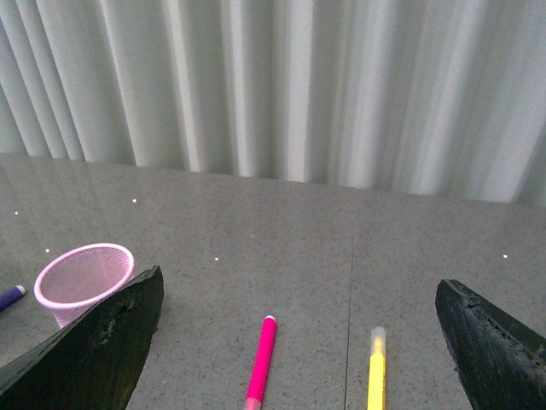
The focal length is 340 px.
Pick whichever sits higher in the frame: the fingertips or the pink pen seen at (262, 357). The fingertips.
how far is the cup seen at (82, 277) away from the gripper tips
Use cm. 34.1 cm.
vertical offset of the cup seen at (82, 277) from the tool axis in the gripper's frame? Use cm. Down: 17.5 cm.
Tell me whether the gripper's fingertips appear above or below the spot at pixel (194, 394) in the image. Above.
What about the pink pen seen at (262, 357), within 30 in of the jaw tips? Yep.
